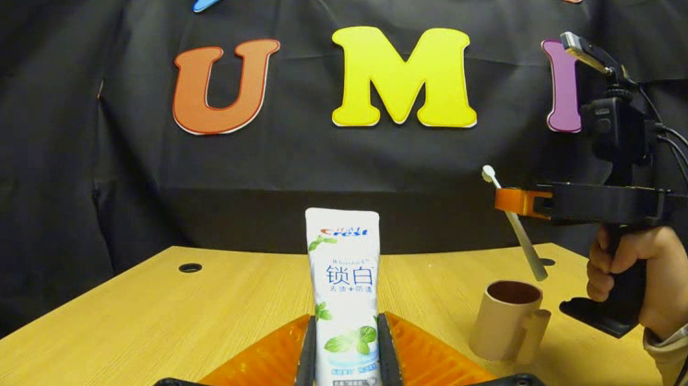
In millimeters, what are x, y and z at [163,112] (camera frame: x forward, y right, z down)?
(609, -449, -227)

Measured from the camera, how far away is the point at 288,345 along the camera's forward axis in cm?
10.8

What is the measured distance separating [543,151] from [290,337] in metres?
0.797

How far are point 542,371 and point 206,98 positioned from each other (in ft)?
2.865

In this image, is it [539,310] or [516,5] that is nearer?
[539,310]

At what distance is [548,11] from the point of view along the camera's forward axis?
57.4cm

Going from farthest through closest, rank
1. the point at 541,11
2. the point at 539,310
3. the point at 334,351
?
1. the point at 541,11
2. the point at 539,310
3. the point at 334,351

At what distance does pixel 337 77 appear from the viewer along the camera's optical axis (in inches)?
25.52

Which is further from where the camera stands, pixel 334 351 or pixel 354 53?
pixel 354 53

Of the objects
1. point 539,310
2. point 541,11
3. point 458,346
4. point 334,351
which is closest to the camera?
point 334,351

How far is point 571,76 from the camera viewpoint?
0.603 m

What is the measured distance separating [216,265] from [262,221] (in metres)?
0.163

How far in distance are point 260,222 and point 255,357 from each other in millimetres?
597

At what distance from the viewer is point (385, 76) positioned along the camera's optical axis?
0.641m

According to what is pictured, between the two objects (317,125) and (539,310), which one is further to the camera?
(317,125)

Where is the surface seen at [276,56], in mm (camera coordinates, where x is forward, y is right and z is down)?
(645, -169, -384)

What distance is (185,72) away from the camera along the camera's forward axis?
61.9 centimetres

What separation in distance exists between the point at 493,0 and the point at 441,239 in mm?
813

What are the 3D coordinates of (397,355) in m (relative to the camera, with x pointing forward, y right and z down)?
(0.096, 0.020, 0.071)

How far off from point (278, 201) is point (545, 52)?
2.863 ft

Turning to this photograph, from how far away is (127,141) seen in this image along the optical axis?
56.3 cm

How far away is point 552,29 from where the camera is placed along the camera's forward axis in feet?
1.900

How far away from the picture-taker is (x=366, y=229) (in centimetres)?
14.2
